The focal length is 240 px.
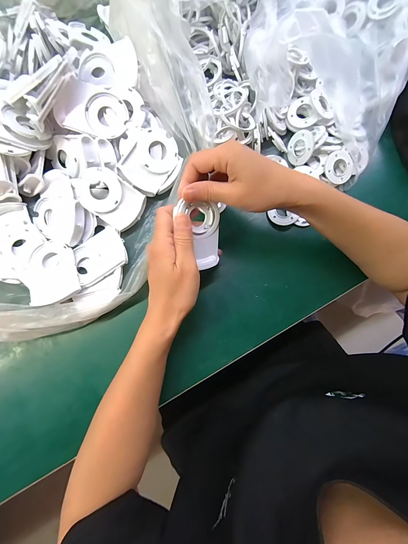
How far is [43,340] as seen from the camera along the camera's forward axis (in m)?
0.311

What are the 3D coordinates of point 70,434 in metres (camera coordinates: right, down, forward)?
(-0.162, 0.197, 0.292)

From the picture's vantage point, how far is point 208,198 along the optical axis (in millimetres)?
249

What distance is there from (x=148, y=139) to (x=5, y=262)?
0.806ft

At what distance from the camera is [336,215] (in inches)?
10.15

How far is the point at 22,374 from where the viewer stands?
0.990ft

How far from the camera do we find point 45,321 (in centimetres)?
27.7

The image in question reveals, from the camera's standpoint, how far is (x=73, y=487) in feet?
0.776

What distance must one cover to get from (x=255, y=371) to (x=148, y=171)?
16.34 inches

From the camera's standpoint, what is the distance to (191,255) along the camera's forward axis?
0.798 feet

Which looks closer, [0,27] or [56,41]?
[56,41]

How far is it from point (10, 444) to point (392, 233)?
503 millimetres

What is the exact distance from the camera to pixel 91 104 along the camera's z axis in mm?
299

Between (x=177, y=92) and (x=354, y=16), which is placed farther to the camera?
(x=354, y=16)

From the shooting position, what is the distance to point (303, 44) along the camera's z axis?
12.66 inches

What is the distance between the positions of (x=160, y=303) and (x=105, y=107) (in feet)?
0.861

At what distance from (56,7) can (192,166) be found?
447 mm

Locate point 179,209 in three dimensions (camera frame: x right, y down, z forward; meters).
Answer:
(-0.026, -0.067, 0.255)

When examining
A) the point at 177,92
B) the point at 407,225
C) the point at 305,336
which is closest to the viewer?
the point at 407,225

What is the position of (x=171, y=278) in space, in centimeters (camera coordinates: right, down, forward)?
(-3.2, 0.6, 23.4)

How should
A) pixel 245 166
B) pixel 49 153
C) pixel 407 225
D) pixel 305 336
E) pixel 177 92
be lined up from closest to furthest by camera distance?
pixel 245 166 < pixel 407 225 < pixel 177 92 < pixel 49 153 < pixel 305 336

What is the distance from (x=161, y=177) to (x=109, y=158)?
0.069m

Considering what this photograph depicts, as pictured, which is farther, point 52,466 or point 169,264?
point 52,466
